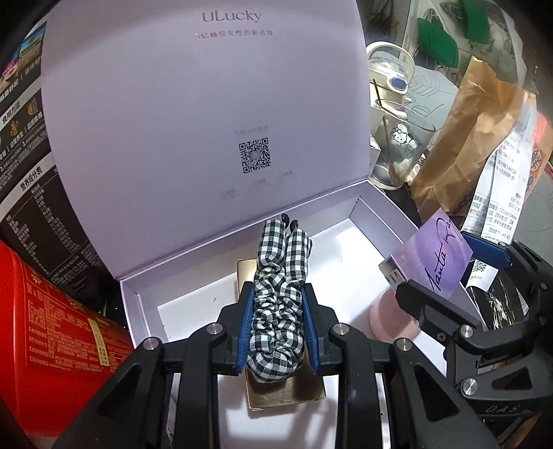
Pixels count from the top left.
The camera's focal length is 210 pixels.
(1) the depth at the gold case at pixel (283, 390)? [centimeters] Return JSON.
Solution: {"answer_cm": 9.5}
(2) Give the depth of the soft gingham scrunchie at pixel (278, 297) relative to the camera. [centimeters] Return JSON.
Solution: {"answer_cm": 10.5}
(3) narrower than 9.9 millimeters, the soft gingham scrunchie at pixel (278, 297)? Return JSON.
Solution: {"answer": false}
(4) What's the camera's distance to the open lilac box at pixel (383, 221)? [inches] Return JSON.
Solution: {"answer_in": 7.1}
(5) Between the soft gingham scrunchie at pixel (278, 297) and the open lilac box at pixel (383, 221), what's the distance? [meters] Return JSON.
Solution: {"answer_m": 0.133}
